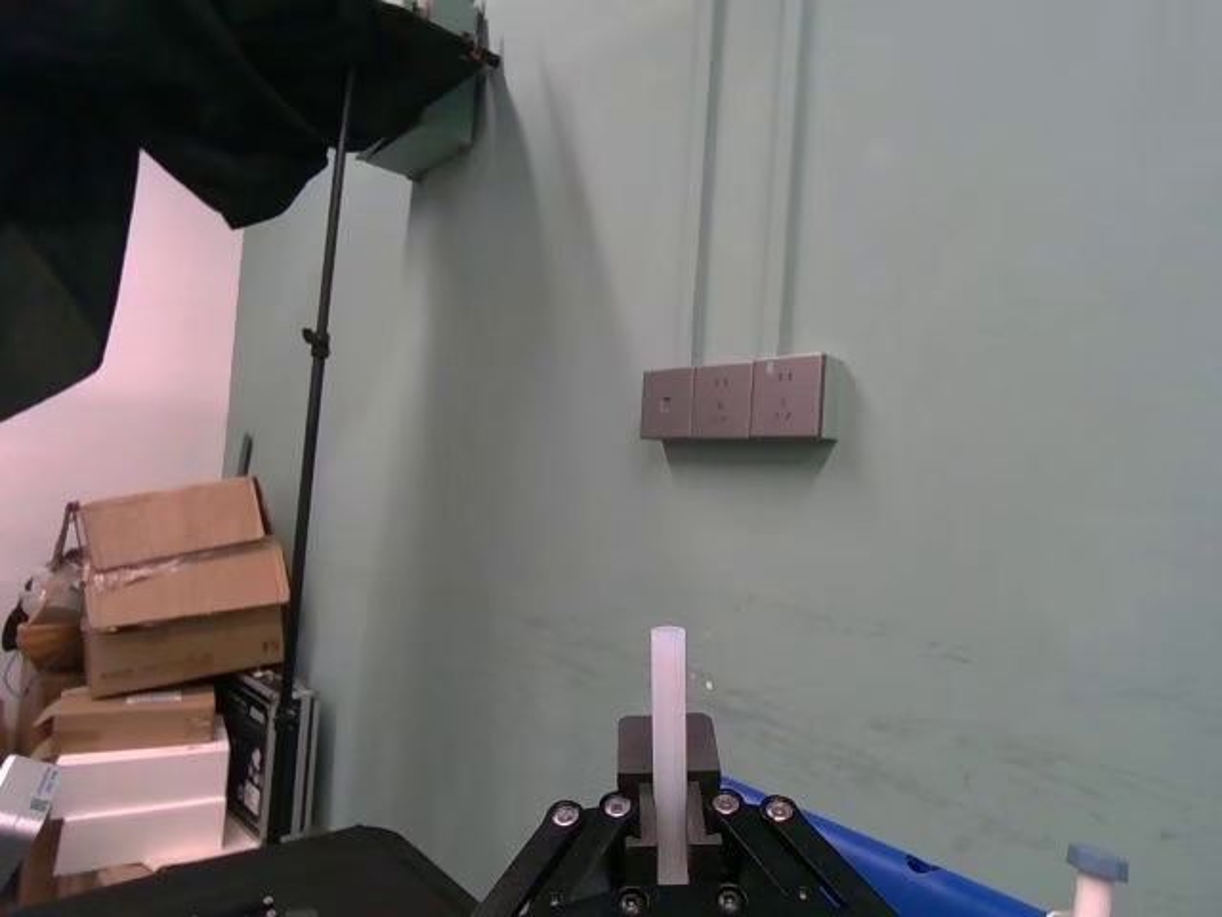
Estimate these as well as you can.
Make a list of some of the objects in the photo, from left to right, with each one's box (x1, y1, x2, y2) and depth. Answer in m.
- black cloth: [0, 0, 477, 420]; 1.039 m
- cardboard box: [15, 661, 84, 757]; 1.769 m
- cardboard box: [36, 686, 216, 757]; 1.489 m
- white box: [52, 718, 229, 820]; 1.438 m
- white box: [53, 795, 225, 875]; 1.510 m
- cardboard box: [76, 478, 288, 697]; 1.630 m
- grey electrical box: [359, 0, 483, 181]; 1.347 m
- wall power socket: [640, 353, 844, 441]; 0.780 m

